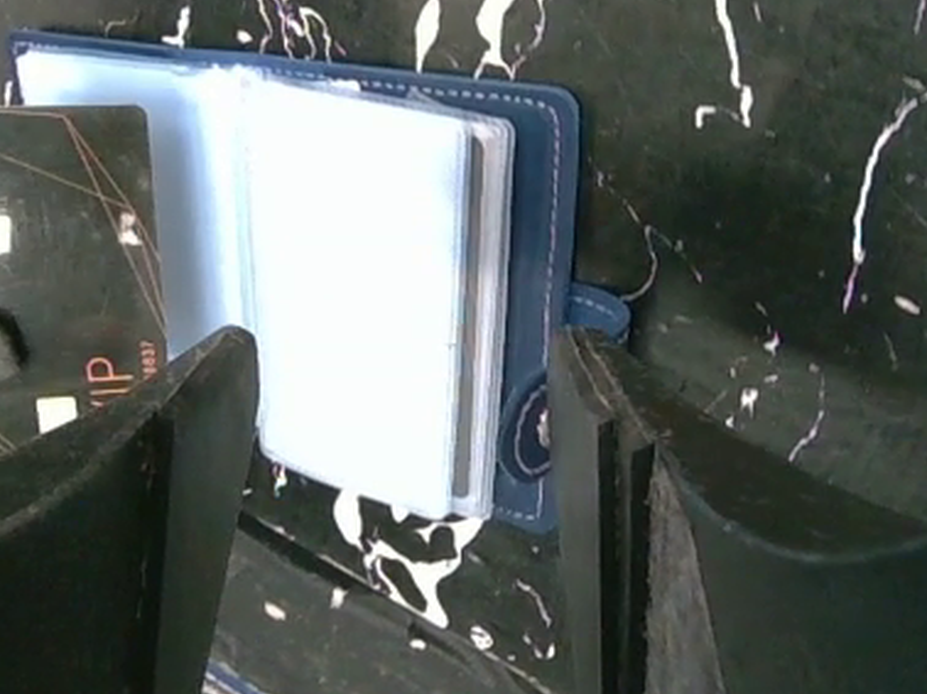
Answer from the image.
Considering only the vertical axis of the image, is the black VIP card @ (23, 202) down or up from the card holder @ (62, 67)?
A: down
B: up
A
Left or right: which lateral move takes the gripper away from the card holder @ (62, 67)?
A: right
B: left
A
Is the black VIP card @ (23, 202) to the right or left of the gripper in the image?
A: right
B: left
B
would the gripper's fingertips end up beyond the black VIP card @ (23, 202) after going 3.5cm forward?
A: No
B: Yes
A
